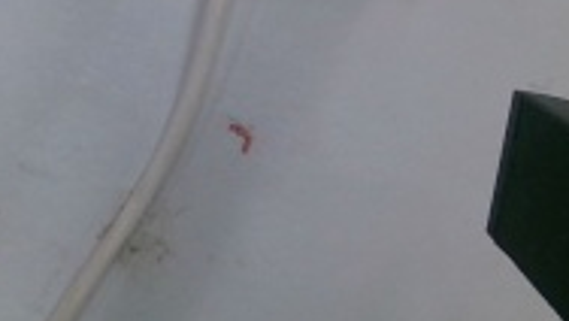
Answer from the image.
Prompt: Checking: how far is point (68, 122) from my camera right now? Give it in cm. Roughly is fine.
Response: Its depth is about 22 centimeters.

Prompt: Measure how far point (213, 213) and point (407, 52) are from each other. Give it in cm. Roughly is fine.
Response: About 9 centimeters.

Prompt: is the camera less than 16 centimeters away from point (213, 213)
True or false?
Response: False.

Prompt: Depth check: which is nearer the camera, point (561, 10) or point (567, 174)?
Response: Point (567, 174), by the look of it.

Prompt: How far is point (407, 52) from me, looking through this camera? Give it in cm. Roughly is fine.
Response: That's 23 centimeters.

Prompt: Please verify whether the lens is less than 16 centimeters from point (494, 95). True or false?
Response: False.

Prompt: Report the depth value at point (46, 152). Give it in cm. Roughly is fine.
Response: 22 centimeters.

